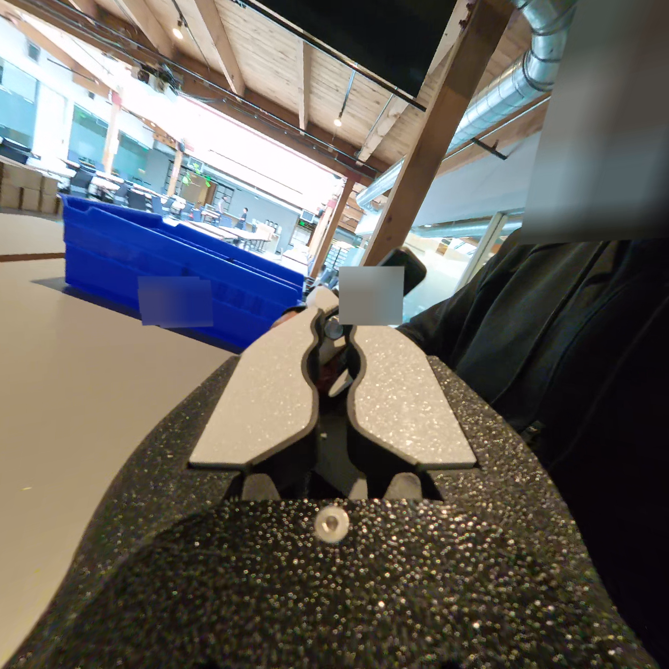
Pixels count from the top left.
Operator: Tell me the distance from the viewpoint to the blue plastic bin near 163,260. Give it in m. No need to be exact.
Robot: 0.34 meters
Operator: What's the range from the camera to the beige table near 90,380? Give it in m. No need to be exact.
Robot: 0.22 meters
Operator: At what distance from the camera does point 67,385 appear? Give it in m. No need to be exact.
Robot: 0.21 meters
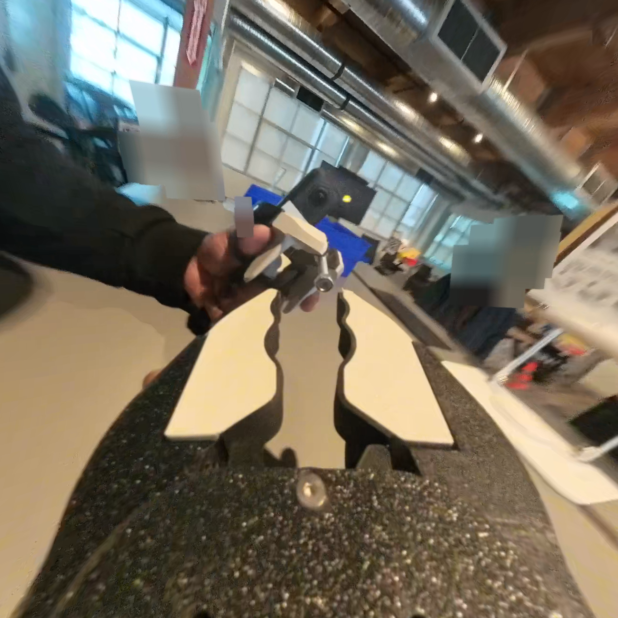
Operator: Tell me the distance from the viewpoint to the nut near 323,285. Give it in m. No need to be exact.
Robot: 0.15 meters
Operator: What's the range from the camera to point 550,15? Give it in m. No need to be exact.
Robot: 2.07 meters
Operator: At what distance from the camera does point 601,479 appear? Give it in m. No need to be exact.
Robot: 0.34 meters
